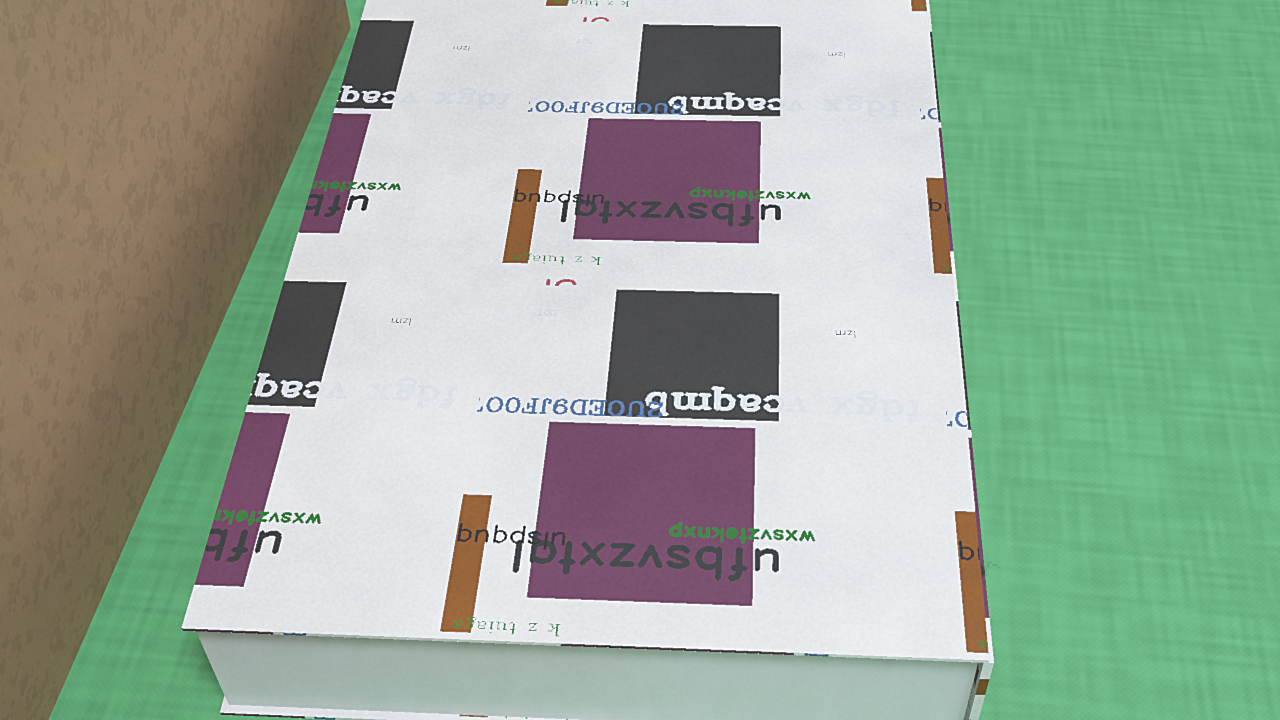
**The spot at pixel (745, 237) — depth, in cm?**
39.5 centimetres.

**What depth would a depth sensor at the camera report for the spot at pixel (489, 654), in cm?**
32.8 centimetres.

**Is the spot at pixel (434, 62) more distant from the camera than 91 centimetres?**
Nope.

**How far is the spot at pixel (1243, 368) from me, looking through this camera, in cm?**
41.0 centimetres.

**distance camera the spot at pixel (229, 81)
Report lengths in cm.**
42.0 centimetres.

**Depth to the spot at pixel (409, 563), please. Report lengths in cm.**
33.3 centimetres.

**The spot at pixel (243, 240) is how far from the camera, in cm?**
44.0 centimetres.

